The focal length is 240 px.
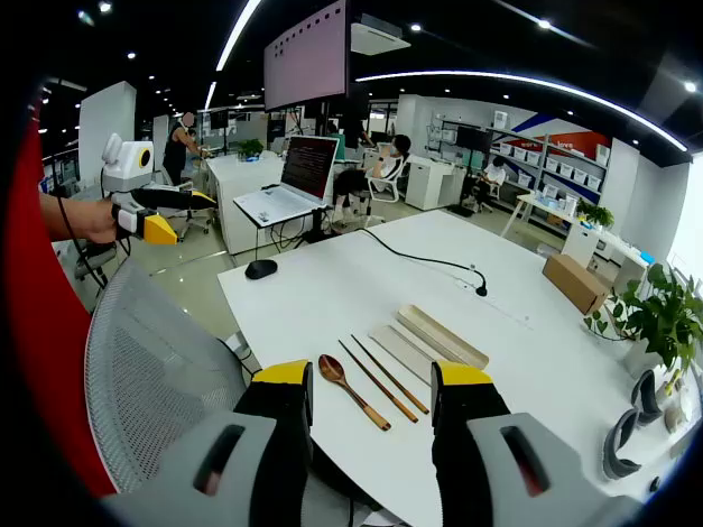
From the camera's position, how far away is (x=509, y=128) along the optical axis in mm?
3914

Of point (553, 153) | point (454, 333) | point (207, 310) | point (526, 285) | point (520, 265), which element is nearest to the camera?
point (454, 333)

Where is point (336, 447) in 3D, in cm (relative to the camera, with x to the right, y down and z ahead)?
(-2.8, 29.5, 29.4)

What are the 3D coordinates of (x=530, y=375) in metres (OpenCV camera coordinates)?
(0.389, 0.252, 0.368)

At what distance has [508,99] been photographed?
11.776 feet

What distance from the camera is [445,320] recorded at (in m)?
0.572

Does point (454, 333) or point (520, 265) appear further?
point (520, 265)

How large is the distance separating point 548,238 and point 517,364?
4362mm

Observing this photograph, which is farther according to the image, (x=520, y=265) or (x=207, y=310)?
(x=207, y=310)

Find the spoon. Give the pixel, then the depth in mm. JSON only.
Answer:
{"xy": [352, 390], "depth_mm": 397}

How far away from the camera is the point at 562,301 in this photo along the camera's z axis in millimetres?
582

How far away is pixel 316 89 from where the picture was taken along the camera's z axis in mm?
566

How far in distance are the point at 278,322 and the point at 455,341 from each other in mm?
435

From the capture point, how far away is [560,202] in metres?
2.216

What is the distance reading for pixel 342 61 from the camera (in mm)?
469

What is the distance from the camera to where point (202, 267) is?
2372mm

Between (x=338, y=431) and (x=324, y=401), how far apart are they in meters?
0.066

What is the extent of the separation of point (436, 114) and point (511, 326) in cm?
592.2
